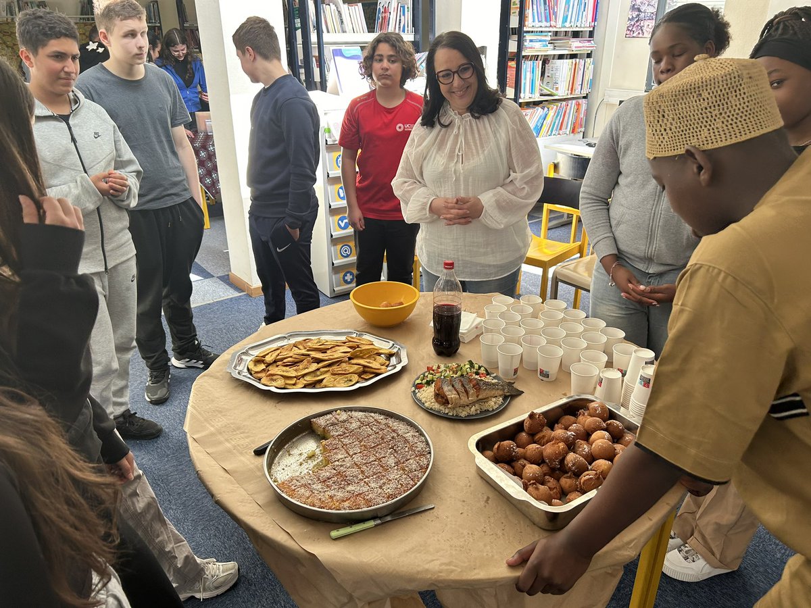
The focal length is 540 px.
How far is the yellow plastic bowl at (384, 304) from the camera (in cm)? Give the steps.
Edge pixels: (349, 298), (419, 298)
Actual size ~ 24.6 cm
Size in the image = 419 - 349 = 70 px
Distance = focal length * actual size / size in the image = 540 * 24.6 / 70 = 189.8 cm
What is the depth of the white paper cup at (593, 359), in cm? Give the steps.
Edge pixels: (580, 352), (606, 364)
Actual size ~ 7.8 cm
Size in the image = sqrt((606 - 580)**2 + (364 - 352)**2) = 29 px
Distance = focal length * actual size / size in the image = 540 * 7.8 / 29 = 145.2 cm
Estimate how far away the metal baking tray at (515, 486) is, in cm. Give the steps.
Edge pixels: (617, 407), (522, 513)
Actual size ~ 29.5 cm
Size in the image = sqrt((617 - 522)**2 + (513 - 407)**2) = 142 px
Distance = focal length * actual size / size in the image = 540 * 29.5 / 142 = 112.2 cm
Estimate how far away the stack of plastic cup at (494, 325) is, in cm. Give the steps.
Edge pixels: (482, 326), (505, 326)
Actual size ~ 7.1 cm
Size in the image = 505 - 482 = 23 px
Distance = focal length * actual size / size in the image = 540 * 7.1 / 23 = 166.7 cm
